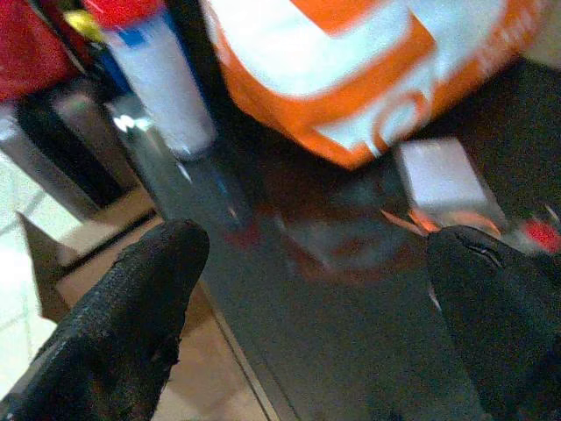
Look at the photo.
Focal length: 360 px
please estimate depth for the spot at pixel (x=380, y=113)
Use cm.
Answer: 28.6
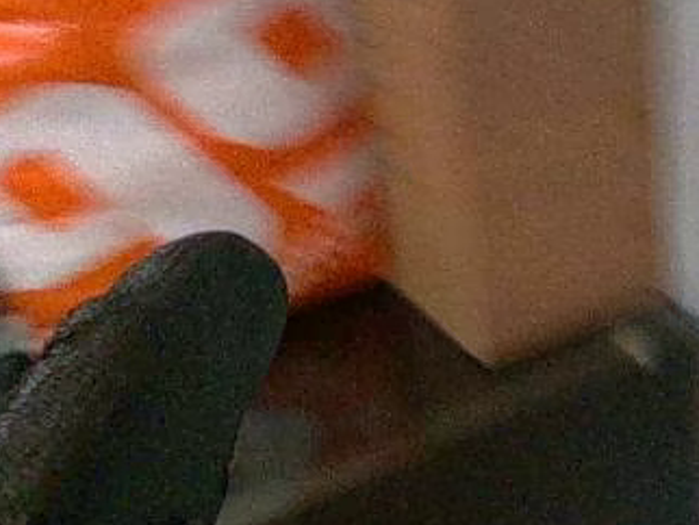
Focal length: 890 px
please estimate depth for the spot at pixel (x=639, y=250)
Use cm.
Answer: 63.1
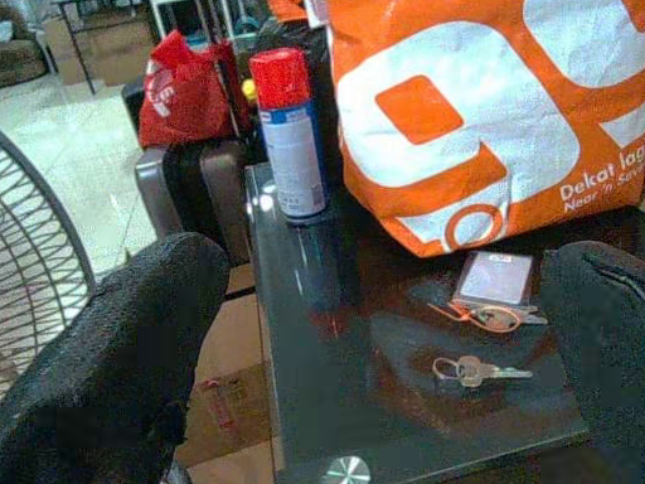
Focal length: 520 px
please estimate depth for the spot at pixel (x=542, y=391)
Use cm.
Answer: 35.3
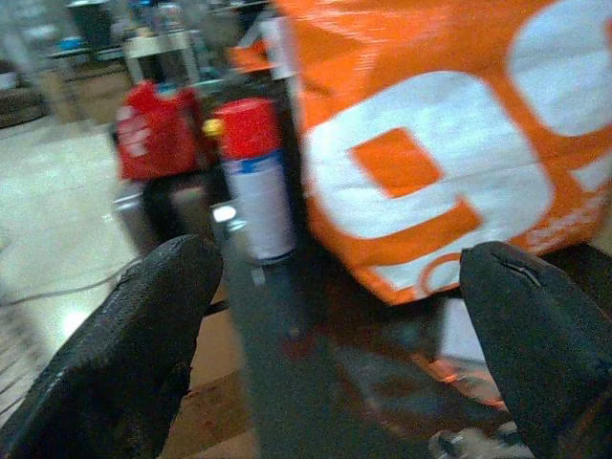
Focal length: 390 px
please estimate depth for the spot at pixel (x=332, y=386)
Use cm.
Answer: 32.7
